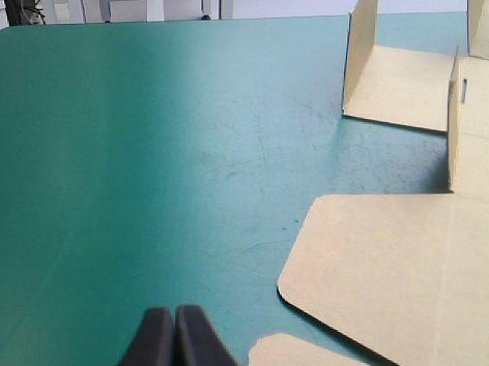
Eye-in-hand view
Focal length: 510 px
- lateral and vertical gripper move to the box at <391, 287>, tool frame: Right: 6 inches, then down: 4 inches
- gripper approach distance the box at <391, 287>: 8 inches
